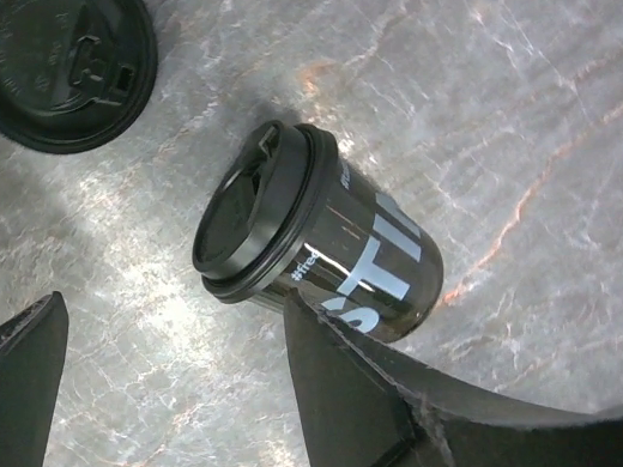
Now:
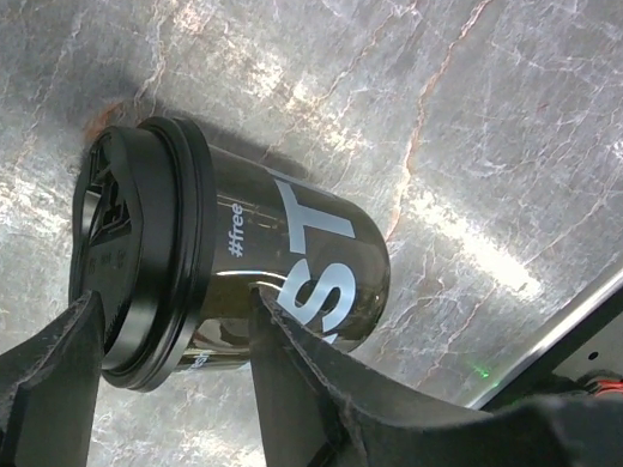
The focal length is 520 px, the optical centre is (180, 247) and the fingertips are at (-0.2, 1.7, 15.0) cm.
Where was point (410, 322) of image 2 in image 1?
[468, 354]
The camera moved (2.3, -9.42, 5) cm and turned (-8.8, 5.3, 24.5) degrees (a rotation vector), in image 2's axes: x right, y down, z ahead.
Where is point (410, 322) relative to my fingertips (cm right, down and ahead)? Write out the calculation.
Same point in image 1: (468, 354)
Lens distortion: small
Corrected for the turn = (468, 354) rotated by (8.8, -5.3, -24.5) degrees = (410, 160)
Shift in y = 160 - 322 = -162 px
Pixels from centre = 160 - 247 = -87 px
Depth = (focal length * move down - pixels from centre * move ahead) / shift = (520 * (-9.42) - (-87) * 5) / (-162) = (-4898.4 - (-435)) / (-162) = -4463.4 / (-162) = 27.6 cm
Right of the camera = (x - centre x) * depth / focal length = (410 - 180) * 27.6 / 520 = 12.2 cm
Down from the camera = (y - centre y) * depth / focal length = (322 - 247) * 27.6 / 520 = 4.0 cm
From the fingertips = (right, down, depth) - fingertips = (12.2, 4.0, 27.6) - (-0.2, 1.7, 15.0) = (12.4, 2.3, 12.6) cm
Would the fingertips close on that exact spot? no
